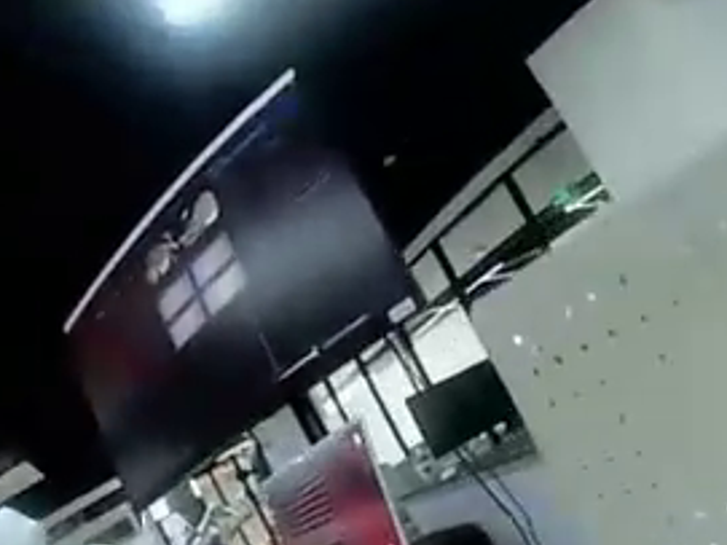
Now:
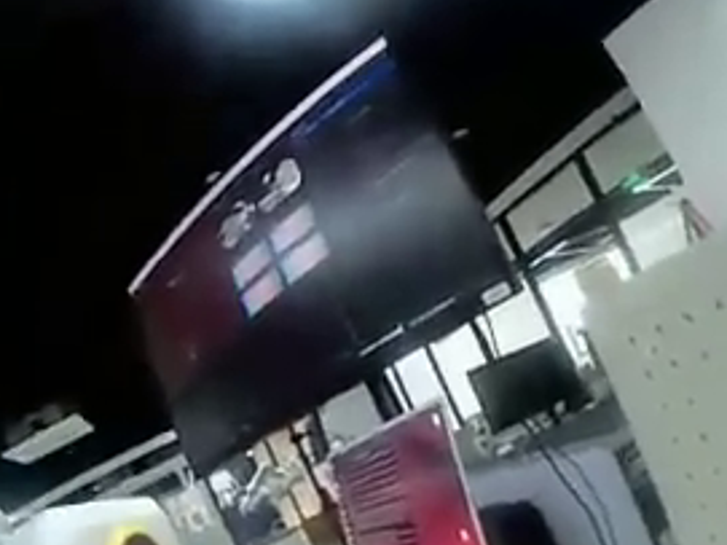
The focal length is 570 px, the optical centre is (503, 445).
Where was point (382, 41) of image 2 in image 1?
[291, 72]
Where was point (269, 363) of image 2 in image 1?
[199, 395]
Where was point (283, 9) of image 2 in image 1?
[206, 44]
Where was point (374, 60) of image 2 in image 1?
[284, 91]
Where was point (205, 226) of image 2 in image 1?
[131, 263]
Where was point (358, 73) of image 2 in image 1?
[269, 105]
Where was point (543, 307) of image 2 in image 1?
[479, 331]
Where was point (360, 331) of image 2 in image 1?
[280, 357]
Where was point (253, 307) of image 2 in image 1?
[180, 339]
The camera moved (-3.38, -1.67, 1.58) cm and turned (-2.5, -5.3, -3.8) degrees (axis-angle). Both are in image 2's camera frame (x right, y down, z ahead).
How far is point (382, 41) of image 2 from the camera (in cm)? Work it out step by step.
In image 1: (291, 72)
Lens distortion: too large to triangulate
Depth ≈ 52.0 cm
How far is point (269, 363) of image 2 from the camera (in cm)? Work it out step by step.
In image 1: (199, 395)
Lens distortion: too large to triangulate
Depth ≈ 69.3 cm
